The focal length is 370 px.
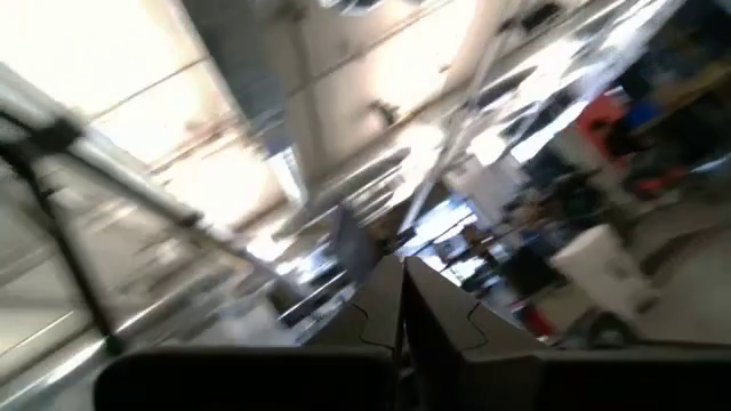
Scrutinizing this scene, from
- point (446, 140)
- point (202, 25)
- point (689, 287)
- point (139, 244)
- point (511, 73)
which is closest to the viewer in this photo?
point (202, 25)

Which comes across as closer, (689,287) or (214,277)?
(689,287)

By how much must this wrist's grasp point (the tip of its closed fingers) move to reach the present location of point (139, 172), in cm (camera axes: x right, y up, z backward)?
(-121.2, 20.1, -183.0)

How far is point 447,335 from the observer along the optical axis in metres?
0.065

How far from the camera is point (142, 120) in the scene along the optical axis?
2445mm

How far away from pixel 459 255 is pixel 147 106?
4057 mm

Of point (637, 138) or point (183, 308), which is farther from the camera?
point (183, 308)

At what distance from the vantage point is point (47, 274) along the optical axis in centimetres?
307.6

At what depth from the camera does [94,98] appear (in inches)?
84.24

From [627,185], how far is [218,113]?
433.8 cm

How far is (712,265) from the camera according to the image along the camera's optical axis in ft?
8.400

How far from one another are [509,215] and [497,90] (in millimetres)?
1659

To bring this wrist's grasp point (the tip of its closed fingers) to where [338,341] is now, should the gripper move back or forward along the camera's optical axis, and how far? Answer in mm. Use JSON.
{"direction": "back", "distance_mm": 49}

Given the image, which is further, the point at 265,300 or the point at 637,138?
the point at 265,300

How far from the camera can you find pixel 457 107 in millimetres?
4961

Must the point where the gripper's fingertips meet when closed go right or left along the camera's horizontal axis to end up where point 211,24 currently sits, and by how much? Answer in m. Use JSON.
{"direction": "left", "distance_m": 0.785}

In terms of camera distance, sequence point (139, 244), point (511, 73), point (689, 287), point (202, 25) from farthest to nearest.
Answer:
point (511, 73), point (139, 244), point (689, 287), point (202, 25)

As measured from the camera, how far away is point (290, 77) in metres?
2.974

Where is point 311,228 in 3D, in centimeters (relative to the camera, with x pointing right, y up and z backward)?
(-82.9, -30.3, -535.7)

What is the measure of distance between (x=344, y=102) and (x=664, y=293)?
3.054 m

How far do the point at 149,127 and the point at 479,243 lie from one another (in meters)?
4.057

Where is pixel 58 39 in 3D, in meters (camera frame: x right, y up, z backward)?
(-1.506, 0.818, -1.791)

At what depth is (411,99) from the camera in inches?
170.17

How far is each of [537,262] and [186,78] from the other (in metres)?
4.248

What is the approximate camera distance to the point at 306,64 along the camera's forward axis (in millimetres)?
2952

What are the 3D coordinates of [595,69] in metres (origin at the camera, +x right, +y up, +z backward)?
(2.773, 1.699, -4.518)

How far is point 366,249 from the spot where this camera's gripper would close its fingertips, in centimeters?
122.0
